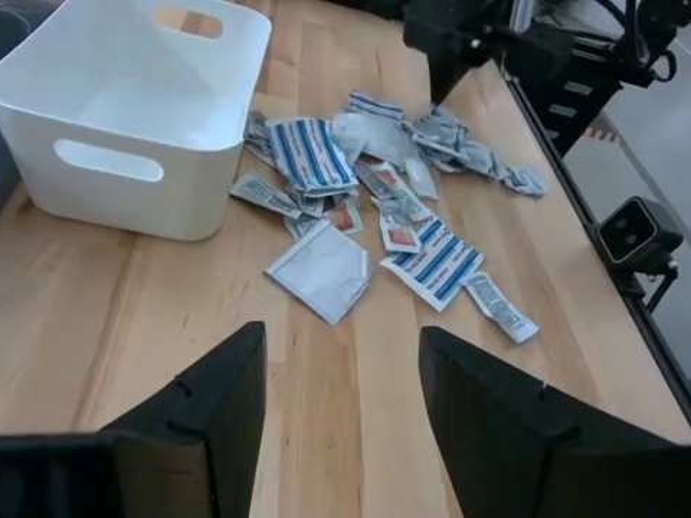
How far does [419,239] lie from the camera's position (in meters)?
0.360

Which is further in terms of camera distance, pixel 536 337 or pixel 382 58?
pixel 382 58

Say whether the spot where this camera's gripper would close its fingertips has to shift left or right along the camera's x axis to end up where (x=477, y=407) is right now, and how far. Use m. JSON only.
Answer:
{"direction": "right", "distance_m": 0.021}

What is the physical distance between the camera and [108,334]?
226mm

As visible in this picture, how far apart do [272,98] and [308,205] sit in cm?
15.3

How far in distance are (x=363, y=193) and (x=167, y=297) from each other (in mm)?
183

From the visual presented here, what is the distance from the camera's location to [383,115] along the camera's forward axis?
0.471 meters

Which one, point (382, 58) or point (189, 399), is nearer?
point (189, 399)

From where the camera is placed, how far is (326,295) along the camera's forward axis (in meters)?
0.290

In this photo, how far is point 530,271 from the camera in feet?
1.270

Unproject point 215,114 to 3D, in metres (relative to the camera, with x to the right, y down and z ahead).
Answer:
(-0.109, -0.120, 0.381)

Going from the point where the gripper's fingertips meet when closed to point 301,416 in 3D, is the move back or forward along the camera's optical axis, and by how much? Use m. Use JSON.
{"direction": "forward", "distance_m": 0.126}

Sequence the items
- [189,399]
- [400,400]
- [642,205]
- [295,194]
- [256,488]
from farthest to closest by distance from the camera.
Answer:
[642,205] → [295,194] → [400,400] → [256,488] → [189,399]

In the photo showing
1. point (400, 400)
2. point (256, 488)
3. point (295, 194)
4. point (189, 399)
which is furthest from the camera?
point (295, 194)

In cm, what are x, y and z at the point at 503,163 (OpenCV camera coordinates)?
(15.9, -9.7, 48.9)

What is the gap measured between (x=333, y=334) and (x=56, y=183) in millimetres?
178

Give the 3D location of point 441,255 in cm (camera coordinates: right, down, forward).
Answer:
(7.1, -0.3, 35.7)

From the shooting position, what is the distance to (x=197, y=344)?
241 millimetres

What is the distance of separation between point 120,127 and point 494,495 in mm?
346

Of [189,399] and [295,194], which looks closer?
[189,399]

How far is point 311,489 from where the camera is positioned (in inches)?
8.41

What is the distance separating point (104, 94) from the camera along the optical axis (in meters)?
0.350

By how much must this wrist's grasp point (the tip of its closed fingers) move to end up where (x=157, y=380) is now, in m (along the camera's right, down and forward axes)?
(-0.093, 0.039, 0.110)

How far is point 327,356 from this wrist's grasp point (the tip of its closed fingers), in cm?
16.0

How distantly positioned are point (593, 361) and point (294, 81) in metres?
0.362

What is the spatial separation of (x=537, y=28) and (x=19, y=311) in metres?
0.464

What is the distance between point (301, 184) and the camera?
0.337 metres
